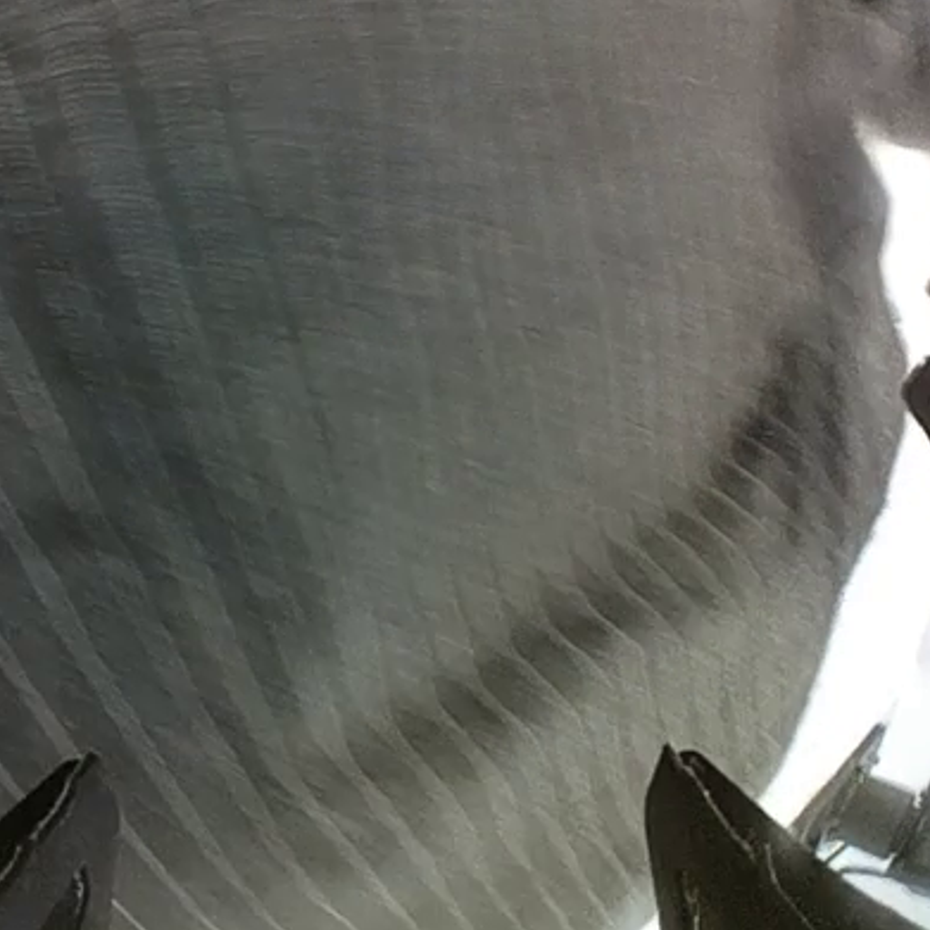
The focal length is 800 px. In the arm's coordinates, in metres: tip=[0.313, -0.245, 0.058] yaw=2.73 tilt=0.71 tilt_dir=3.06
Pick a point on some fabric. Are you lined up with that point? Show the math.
Fabric: at (246, 315)
Where the gripper would land if lowered straight down: (199, 651)
Offset right in the picture ≈ 0.015 m
Offset up in the picture ≈ 0.057 m
Picture right, in the arm's axes = (cos(yaw), sin(yaw)) = (cos(2.73), sin(2.73)) = (-0.916, 0.400)
Picture up, in the arm's axes = (-sin(yaw), cos(yaw)) = (-0.400, -0.916)
Move = offset right × picture right + offset up × picture up = 0.015 × (-0.916, 0.400) + 0.057 × (-0.400, -0.916) = (-0.037, -0.046) m
Goal = tip + move = (0.313, -0.245) + (-0.037, -0.046) = (0.276, -0.291) m
Length of the move = √((-0.037)² + (-0.046)²) = 0.059 m
Lined up (within 0.02 m)? 0.059 ≥ 0.02, so no
